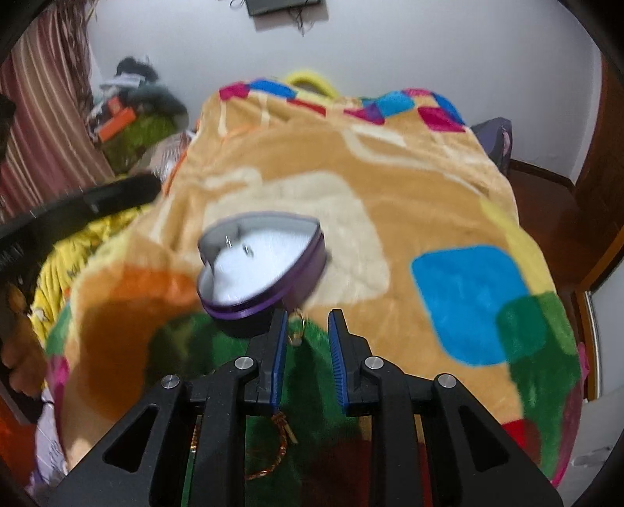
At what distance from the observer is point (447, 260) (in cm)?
16.6

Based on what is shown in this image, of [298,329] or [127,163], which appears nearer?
[298,329]

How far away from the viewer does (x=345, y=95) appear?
1.162 metres

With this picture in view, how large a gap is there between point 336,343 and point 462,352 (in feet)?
0.301

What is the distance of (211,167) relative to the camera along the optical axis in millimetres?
329

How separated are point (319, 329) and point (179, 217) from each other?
0.218m

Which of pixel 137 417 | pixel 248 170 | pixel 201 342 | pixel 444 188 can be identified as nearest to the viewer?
pixel 137 417

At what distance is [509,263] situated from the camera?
151 mm

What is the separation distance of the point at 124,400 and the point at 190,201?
236mm

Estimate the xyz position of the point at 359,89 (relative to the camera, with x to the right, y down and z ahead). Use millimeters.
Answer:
(320, -966, 1112)

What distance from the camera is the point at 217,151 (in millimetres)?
478

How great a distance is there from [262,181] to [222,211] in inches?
2.35

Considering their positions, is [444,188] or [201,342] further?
[444,188]

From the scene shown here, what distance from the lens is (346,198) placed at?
235mm

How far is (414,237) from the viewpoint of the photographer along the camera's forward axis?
0.187 m

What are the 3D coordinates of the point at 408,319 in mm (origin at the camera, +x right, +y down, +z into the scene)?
(68, 39, 142)

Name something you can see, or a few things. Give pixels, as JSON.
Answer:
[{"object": "coppery twisted bracelet", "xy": [282, 436]}]

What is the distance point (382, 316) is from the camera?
147 millimetres
